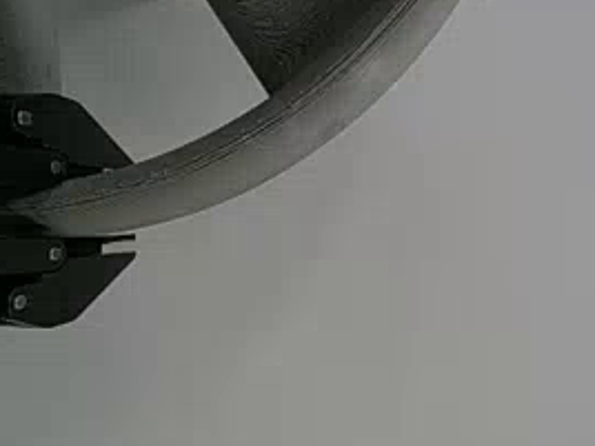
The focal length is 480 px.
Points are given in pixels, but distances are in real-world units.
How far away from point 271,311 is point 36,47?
14.7 centimetres

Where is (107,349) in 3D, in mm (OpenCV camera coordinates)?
(-94, 63, 247)

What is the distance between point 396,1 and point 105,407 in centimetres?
23.4

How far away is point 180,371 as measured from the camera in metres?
0.243

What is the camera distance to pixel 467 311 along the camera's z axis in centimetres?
22.5

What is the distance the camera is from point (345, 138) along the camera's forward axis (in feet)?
0.760

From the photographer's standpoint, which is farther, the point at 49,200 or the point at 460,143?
the point at 460,143

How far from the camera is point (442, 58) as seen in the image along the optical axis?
225 mm

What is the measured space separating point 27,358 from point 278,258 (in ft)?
0.455

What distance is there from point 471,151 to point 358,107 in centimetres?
13.4

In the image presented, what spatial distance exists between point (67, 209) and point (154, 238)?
0.441 feet

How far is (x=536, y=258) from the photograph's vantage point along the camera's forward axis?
22.1cm

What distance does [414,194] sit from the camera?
22.8 cm

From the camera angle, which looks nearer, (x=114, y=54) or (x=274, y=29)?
(x=274, y=29)

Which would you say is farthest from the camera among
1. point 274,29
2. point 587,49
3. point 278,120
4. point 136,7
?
point 136,7

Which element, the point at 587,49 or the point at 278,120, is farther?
the point at 587,49

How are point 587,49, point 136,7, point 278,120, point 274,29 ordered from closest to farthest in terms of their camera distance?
1. point 278,120
2. point 274,29
3. point 587,49
4. point 136,7

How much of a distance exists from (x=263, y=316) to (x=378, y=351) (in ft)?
0.192

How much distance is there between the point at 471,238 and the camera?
225 mm

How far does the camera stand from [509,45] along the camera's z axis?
0.220 meters

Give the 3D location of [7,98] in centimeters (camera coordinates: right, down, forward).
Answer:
(-6.2, -2.7, 10.6)

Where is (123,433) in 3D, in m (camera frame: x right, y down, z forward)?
(-0.086, 0.105, 0.246)

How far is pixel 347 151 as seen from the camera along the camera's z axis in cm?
23.1
